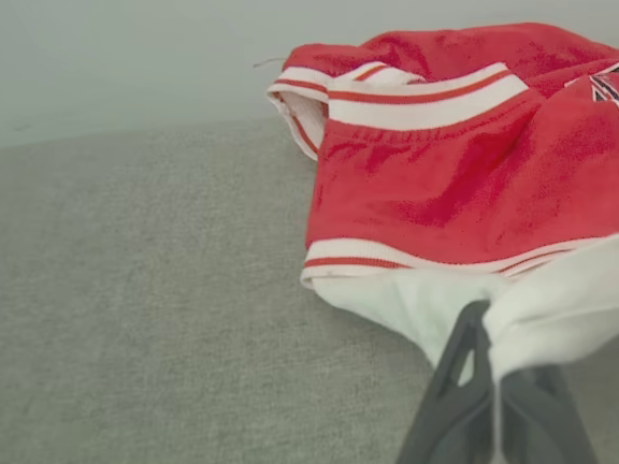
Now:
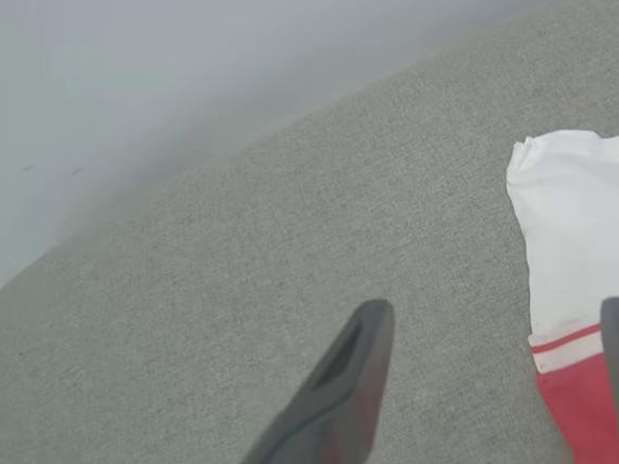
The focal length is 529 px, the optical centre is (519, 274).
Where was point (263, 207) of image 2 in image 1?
[187, 163]
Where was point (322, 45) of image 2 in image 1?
hidden
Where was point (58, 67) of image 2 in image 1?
[63, 8]
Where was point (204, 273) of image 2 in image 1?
[72, 208]
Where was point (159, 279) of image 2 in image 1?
[16, 202]
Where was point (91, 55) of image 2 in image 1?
[103, 8]
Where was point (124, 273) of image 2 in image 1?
out of view
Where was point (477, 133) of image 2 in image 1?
hidden
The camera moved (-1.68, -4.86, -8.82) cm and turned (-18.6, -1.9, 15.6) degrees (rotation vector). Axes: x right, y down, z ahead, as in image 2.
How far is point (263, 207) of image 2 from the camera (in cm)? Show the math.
Match in image 1: (187, 163)
Lens distortion: small
Corrected for the turn = (187, 163) rotated by (18.6, 1.9, -15.6) degrees = (137, 76)
Parallax in y = 76 − 207 = -131 px
Pixels from centre = 76 − 274 = -198 px
Depth = (focal length × move down − pixels from centre × move ahead) ÷ parallax = (529 × (-4.86) − (-198) × (-8.82)) ÷ (-131) = (-2570.94 − 1746.36) ÷ (-131) = -4317.3 ÷ (-131) = 33.0 cm
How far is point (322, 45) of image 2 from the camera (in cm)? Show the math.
Match in image 1: hidden, so can't triangulate
Estimated depth ≈ 50.1 cm
